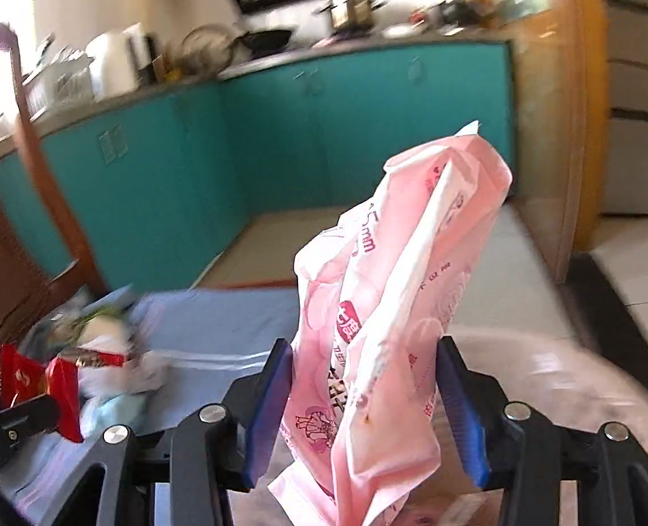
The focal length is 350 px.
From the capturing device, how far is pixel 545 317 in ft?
2.76

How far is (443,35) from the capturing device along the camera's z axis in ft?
3.64

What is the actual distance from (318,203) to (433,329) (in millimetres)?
1576

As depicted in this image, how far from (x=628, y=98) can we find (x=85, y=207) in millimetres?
1922

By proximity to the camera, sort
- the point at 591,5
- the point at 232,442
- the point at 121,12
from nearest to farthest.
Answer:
the point at 232,442 → the point at 591,5 → the point at 121,12

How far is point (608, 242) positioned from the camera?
103.8 centimetres

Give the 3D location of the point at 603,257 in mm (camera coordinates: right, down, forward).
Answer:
(1012, -16, 971)

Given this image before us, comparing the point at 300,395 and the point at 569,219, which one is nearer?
the point at 300,395

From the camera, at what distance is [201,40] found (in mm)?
1475

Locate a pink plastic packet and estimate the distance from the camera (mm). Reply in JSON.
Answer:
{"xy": [389, 321], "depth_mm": 91}

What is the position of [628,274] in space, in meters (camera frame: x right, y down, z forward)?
(1.045, 0.046, 0.862)

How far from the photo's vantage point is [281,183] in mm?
1630

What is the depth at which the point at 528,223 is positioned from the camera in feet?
3.89

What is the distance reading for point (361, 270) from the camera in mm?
102

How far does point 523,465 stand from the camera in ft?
0.17

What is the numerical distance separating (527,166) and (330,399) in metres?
1.35

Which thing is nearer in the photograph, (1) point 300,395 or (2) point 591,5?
(1) point 300,395

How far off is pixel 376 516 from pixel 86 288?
1.878ft
